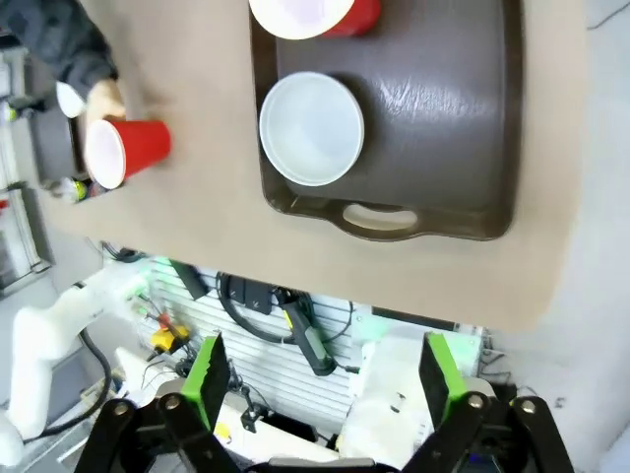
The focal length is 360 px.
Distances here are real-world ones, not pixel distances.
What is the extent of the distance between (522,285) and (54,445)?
463.0 centimetres

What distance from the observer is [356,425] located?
45.4cm

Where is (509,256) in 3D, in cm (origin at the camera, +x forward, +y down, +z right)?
(35.3, 1.4, 21.2)

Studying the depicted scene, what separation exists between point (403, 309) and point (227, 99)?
1.162ft

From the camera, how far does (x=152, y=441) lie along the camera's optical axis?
4.01 inches

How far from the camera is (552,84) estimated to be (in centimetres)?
26.2

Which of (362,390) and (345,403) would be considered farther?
(345,403)

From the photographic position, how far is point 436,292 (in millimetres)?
411

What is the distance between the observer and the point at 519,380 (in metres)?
1.31

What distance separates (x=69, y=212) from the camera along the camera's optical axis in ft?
2.52

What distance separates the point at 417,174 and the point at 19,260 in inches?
165.87

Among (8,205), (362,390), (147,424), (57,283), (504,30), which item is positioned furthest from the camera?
(57,283)

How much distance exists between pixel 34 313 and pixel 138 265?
1.109 ft

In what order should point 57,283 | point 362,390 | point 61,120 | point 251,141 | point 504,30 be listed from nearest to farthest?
point 504,30
point 251,141
point 362,390
point 61,120
point 57,283

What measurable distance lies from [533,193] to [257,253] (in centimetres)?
37.1

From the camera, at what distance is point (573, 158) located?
0.28 meters

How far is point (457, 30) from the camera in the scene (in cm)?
28.2

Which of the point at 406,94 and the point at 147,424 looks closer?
the point at 147,424

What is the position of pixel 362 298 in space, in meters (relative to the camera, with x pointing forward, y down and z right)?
(0.462, 0.071, 0.061)

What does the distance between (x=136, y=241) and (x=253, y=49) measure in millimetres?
468

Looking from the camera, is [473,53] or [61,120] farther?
[61,120]

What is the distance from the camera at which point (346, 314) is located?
67.5 centimetres

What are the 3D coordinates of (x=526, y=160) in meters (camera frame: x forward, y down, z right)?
(0.305, -0.083, 0.209)
